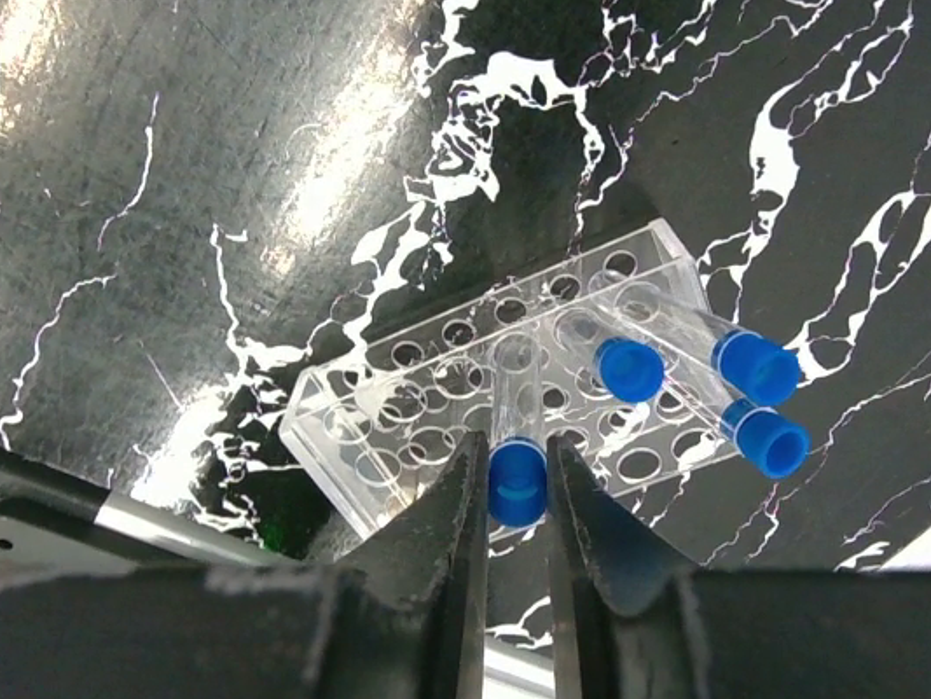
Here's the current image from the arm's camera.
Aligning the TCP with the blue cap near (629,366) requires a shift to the right.
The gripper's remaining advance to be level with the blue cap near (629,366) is 1 cm.
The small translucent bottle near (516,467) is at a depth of 14 cm.
